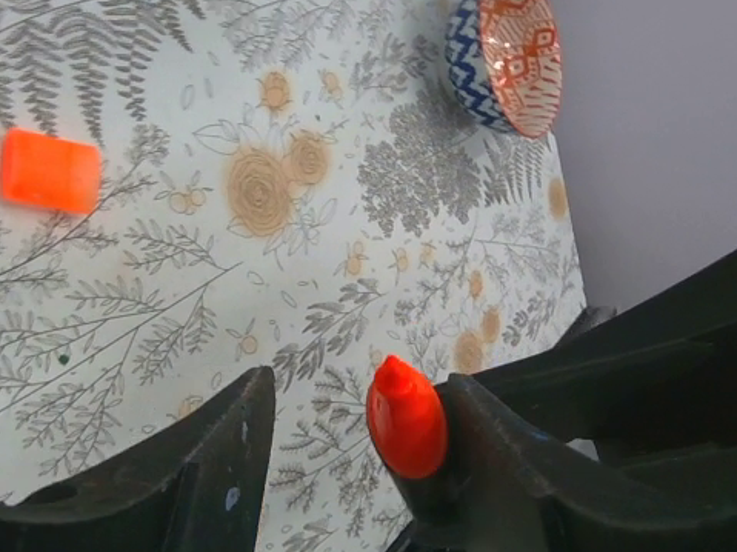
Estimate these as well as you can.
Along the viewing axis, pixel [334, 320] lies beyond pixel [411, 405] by 9 inches.
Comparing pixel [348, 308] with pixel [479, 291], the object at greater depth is pixel [479, 291].
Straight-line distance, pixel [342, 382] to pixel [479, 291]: 7 inches.
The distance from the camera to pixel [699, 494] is 5 inches.
